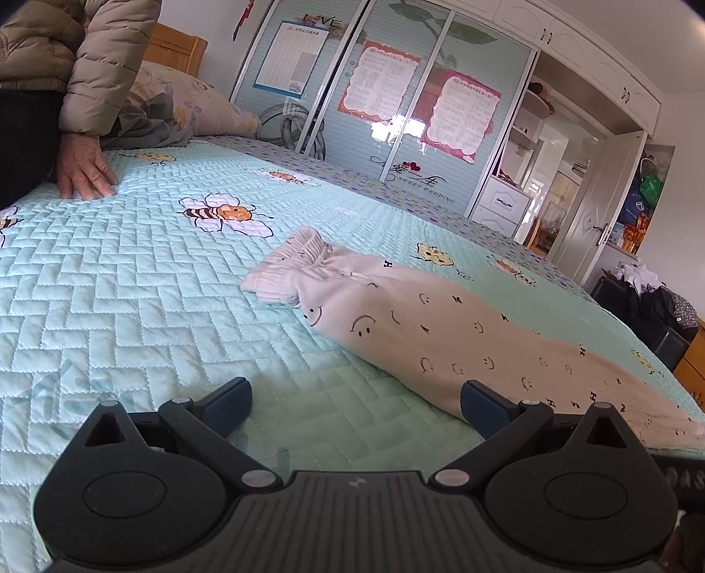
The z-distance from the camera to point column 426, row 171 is 89.2 in.
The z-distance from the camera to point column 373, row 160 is 90.6 in.
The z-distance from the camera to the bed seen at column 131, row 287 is 7.2 in.
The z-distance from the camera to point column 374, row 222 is 23.9 in.
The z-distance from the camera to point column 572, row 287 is 39.8 in.
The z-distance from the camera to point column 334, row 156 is 91.8 in.
